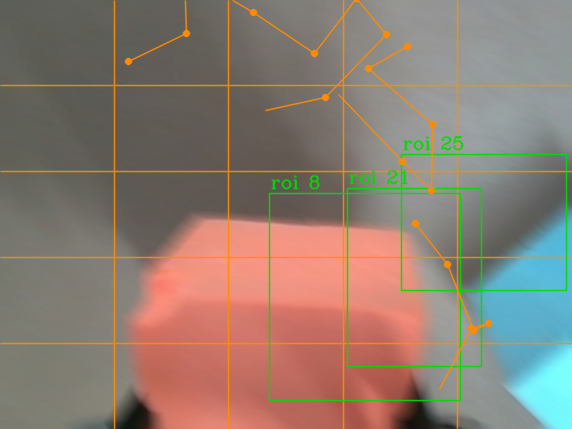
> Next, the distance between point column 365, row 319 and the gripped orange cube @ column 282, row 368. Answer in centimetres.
2.0
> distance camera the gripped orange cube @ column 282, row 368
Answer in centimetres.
12.3
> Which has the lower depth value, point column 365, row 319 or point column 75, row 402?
point column 365, row 319
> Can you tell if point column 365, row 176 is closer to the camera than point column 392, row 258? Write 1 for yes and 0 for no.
0
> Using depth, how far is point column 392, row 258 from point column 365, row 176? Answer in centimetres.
6.5
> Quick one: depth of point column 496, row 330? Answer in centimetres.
18.1
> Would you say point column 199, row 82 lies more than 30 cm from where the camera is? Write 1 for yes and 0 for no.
0
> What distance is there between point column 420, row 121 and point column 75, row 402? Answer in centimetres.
17.1
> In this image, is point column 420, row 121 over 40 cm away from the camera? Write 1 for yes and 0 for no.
0
